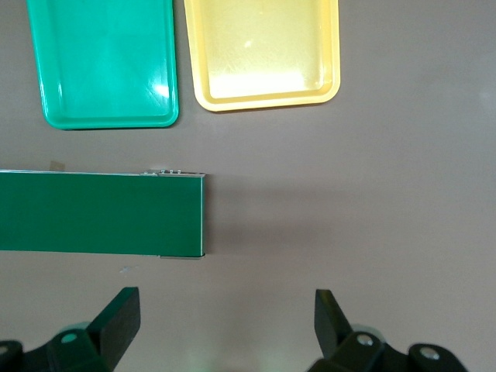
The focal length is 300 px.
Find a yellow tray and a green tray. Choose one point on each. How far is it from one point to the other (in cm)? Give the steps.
Yellow tray: at (264, 53), depth ≈ 55.4 cm
Green tray: at (105, 54), depth ≈ 55.5 cm
Gap in the image plane ≈ 29.6 cm
Depth gap = 55.5 − 55.4 = 0.1 cm
Straight-line distance = √(gap in the image plane² + depth gap²) = √(29.6² + 0.1²) = 29.6 cm
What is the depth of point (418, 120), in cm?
57.6
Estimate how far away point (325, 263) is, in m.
0.631
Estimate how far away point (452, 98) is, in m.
0.568
